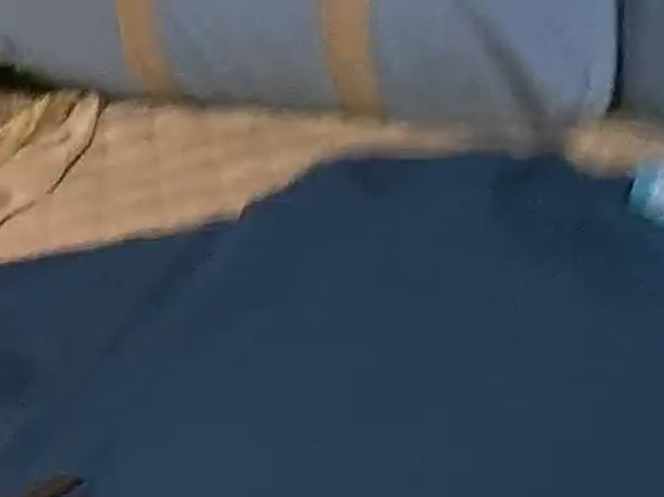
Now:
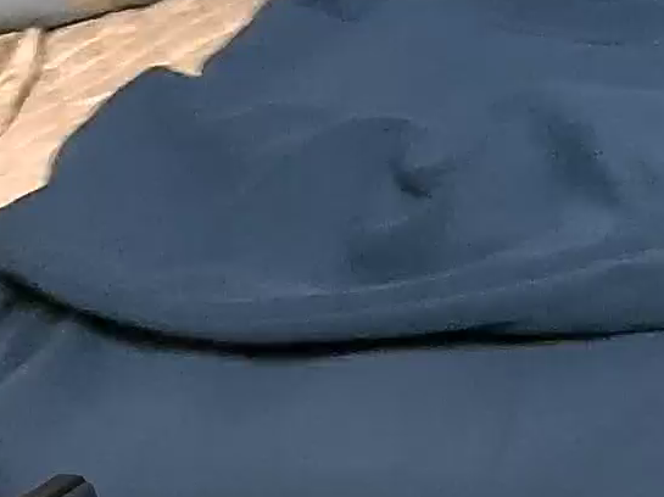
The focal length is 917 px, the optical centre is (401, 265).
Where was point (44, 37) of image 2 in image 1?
[101, 109]
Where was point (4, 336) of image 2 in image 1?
[18, 416]
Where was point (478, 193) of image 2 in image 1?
[462, 430]
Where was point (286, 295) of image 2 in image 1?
[283, 478]
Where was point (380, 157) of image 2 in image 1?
[388, 366]
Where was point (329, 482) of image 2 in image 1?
out of view
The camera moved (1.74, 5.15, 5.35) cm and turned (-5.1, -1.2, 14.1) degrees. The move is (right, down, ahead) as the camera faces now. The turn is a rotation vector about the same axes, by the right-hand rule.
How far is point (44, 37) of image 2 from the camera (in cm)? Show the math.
Match in image 1: (101, 109)
Lens distortion: too large to triangulate
Depth by eye: about 75.0 cm
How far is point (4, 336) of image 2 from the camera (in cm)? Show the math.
Match in image 1: (18, 416)
Lens distortion: too large to triangulate
Depth by eye: about 37.8 cm
